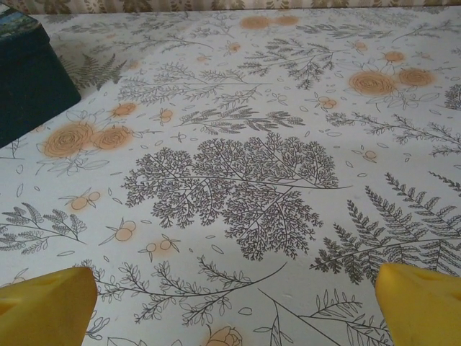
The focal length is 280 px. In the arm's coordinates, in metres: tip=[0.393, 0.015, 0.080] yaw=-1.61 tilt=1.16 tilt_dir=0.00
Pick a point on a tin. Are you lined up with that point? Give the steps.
Tin: pixel (29, 79)
Spot straight below the gripper: (246, 328)
Offset right in the image ≈ -0.178 m
Offset up in the image ≈ 0.186 m
Image right, in the arm's axes = (cos(yaw), sin(yaw)) = (cos(-1.61), sin(-1.61)) = (-0.039, -0.999)
Image up, in the arm's axes = (-sin(yaw), cos(yaw)) = (0.999, -0.039)
Move = offset right · image right + offset up · image up = -0.178 · (-0.039, -0.999) + 0.186 · (0.999, -0.039) = (0.193, 0.171) m
New position = tip + move = (0.393, 0.015) + (0.193, 0.171) = (0.586, 0.186) m
Length of the move = √(0.193² + 0.171²) = 0.258 m
Lined up (within 0.02 m)? 0.258 ≥ 0.02, so no
